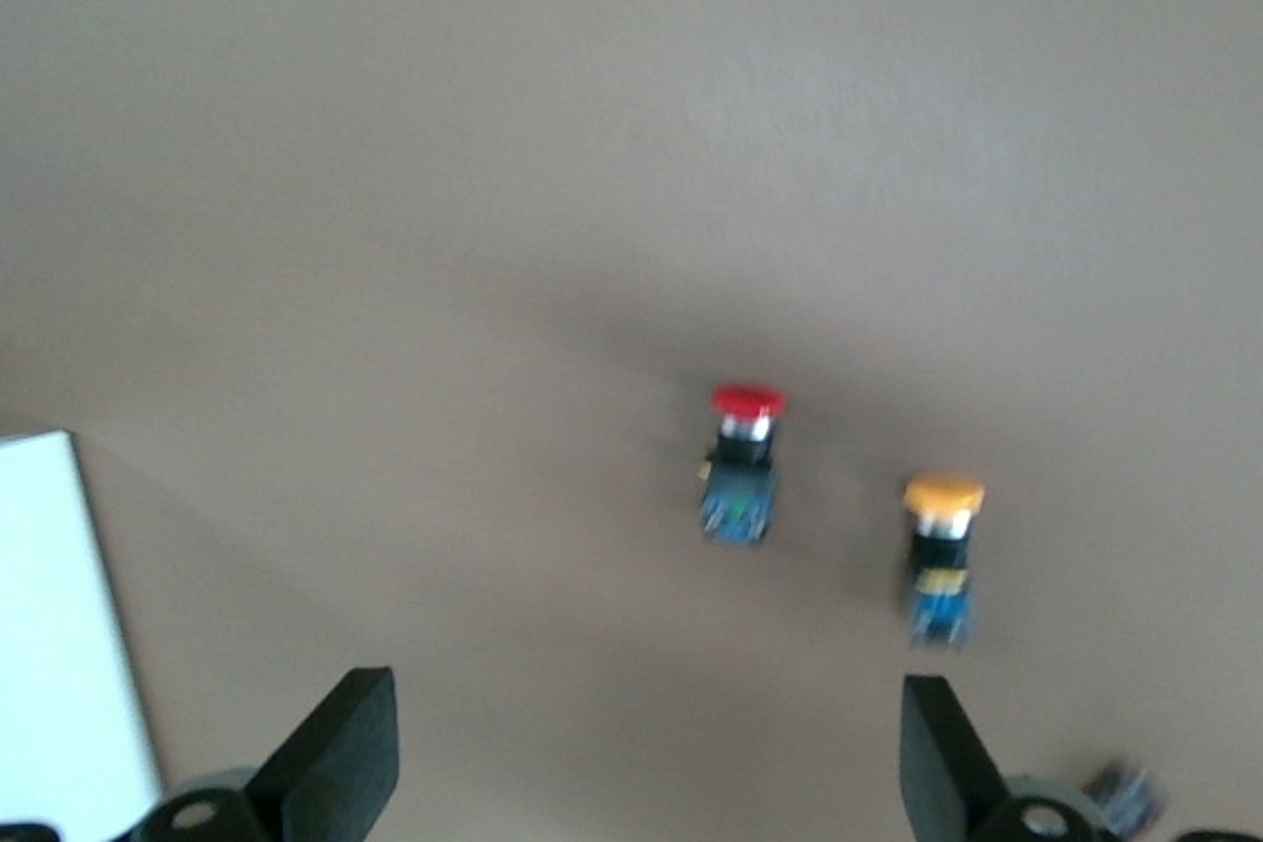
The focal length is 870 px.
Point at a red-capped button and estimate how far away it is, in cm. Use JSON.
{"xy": [745, 402], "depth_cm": 43.6}
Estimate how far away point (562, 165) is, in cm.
45.5
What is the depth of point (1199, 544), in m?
0.449
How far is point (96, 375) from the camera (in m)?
0.510
